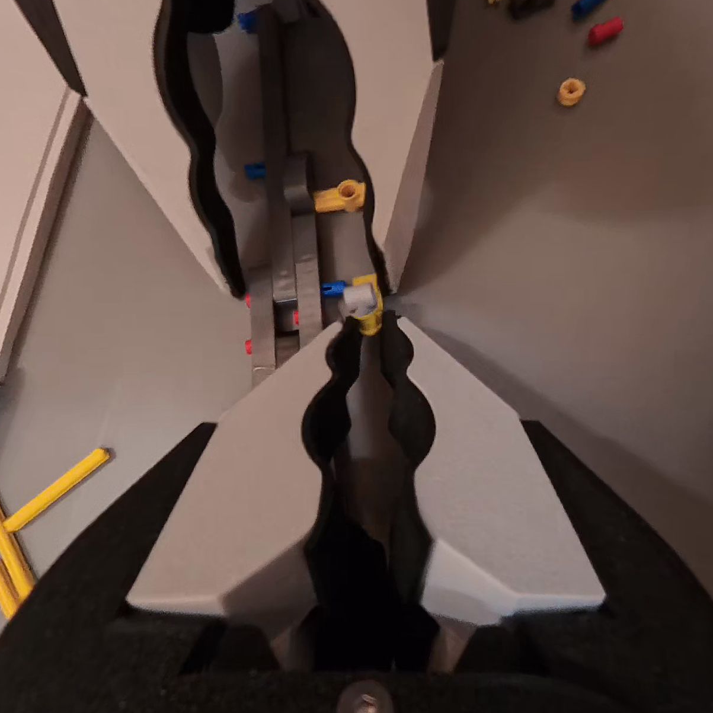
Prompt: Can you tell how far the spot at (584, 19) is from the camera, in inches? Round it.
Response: About 7 inches from the camera.

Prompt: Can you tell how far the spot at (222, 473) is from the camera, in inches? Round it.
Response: About 3 inches from the camera.

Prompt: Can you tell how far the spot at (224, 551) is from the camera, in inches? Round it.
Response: About 3 inches from the camera.

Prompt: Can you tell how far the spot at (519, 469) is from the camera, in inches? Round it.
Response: About 3 inches from the camera.

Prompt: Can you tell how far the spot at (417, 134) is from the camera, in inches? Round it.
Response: About 5 inches from the camera.

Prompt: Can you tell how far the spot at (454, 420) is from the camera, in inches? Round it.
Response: About 4 inches from the camera.

